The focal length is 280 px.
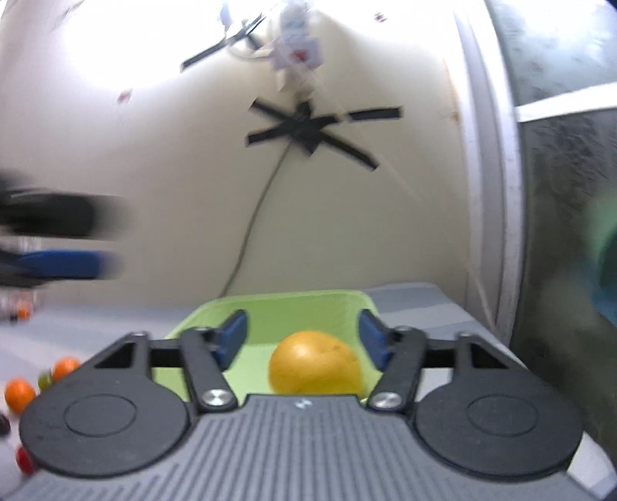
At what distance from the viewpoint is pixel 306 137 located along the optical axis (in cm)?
36.4

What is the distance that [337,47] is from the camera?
0.337m

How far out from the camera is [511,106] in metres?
0.251

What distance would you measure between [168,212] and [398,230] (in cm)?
33.8

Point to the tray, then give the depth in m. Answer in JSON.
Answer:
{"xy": [269, 304], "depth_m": 0.272}

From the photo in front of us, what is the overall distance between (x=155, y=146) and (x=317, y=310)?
341 millimetres

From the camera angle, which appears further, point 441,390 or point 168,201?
point 168,201

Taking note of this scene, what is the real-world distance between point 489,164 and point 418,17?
25.8cm

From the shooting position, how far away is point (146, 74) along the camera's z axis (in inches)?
14.15

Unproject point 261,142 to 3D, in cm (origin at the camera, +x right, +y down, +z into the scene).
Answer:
(-5.3, -14.3, 37.3)

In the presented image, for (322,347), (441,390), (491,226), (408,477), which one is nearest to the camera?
(408,477)

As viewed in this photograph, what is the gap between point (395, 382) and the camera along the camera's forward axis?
6.1cm

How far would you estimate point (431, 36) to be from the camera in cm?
31.5

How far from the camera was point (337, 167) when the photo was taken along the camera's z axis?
374mm

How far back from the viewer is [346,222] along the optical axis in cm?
38.7

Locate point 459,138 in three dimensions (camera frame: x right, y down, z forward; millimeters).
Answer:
(230, -157, 350)

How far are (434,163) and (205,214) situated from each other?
334mm

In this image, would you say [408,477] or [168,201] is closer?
[408,477]
